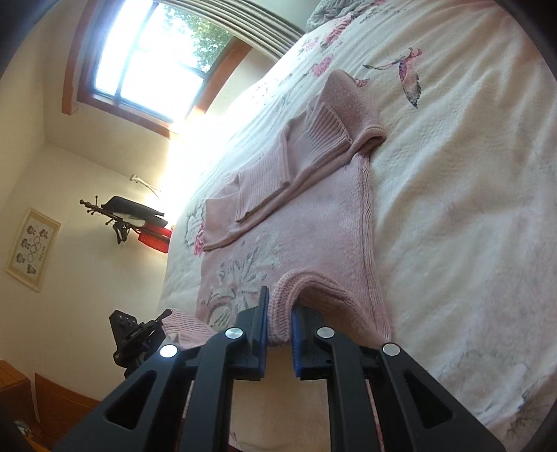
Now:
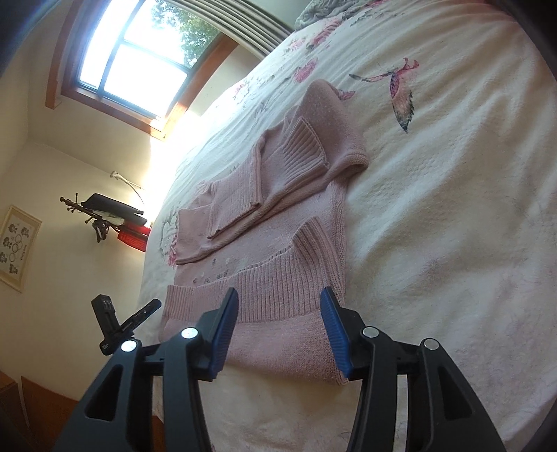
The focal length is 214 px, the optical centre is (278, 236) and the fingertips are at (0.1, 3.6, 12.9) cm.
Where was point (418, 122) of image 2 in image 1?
[425, 98]
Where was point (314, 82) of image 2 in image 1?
[333, 72]
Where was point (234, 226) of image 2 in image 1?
[264, 207]
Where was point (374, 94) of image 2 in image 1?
[386, 79]
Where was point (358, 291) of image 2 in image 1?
[387, 239]
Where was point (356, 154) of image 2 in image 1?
[375, 128]
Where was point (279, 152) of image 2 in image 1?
[305, 136]
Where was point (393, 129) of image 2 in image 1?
[405, 106]
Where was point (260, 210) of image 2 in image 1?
[289, 188]
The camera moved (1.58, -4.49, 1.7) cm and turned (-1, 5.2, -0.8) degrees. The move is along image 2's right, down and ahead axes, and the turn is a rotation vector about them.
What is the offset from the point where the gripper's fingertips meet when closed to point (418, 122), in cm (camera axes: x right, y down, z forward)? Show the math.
Same point in image 1: (425, 98)
Lens distortion: too large to triangulate
Depth ≈ 15.7 cm
Right of the camera ≈ 14.0 cm
Down from the camera ≈ -11.4 cm
Offset = (right, down, depth) - fingertips = (14.0, -11.4, 15.7) - (0.1, 3.6, 12.9) = (13.9, -15.0, 2.8) cm
Between the fingers? no
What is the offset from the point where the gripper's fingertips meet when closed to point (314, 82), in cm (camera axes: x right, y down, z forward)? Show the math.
Same point in image 1: (333, 72)
Lens distortion: too large to triangulate
Depth ≈ 22.7 cm
Right of the camera ≈ 4.7 cm
Down from the camera ≈ -20.4 cm
Offset = (right, down, depth) - fingertips = (4.7, -20.4, 22.7) - (0.1, 3.6, 12.9) = (4.6, -24.0, 9.8) cm
Between the fingers? no
